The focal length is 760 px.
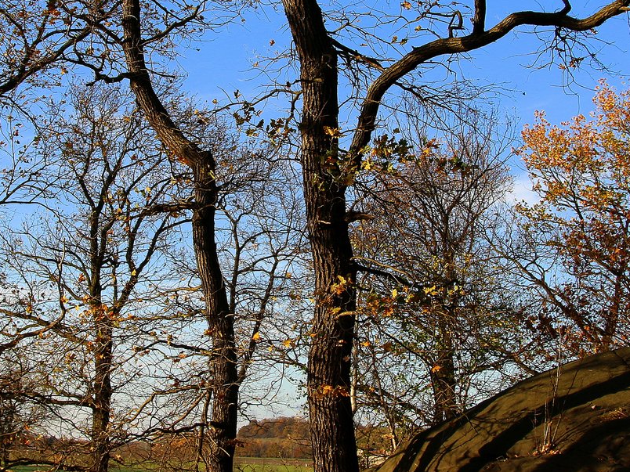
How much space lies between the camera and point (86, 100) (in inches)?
783

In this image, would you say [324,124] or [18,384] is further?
[18,384]

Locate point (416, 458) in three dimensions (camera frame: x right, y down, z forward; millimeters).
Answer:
(1387, 2996, 10427)

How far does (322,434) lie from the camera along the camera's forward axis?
26.7 feet

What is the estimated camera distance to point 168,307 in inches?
370

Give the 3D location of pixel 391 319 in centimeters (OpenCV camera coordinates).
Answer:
(81, 87, 797)

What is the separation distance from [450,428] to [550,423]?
1.78 metres

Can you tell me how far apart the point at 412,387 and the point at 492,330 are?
130 inches

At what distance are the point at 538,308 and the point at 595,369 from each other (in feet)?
42.1

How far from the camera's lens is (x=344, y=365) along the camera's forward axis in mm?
8101

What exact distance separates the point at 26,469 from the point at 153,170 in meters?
7.25

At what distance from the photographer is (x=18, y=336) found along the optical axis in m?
12.0

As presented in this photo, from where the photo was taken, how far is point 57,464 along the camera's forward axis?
33.9 feet

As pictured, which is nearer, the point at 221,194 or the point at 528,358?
the point at 221,194

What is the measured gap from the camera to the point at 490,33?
328 inches

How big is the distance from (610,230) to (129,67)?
1761cm

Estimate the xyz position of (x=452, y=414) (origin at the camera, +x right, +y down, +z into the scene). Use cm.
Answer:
(211, 271, 1168)

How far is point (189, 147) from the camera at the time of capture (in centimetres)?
967

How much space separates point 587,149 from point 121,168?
14250mm

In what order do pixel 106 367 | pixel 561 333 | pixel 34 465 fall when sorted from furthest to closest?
pixel 561 333, pixel 34 465, pixel 106 367

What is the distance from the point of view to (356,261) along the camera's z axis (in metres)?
8.48

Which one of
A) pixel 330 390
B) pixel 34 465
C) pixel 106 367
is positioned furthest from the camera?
pixel 34 465

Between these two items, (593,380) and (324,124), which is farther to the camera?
(593,380)
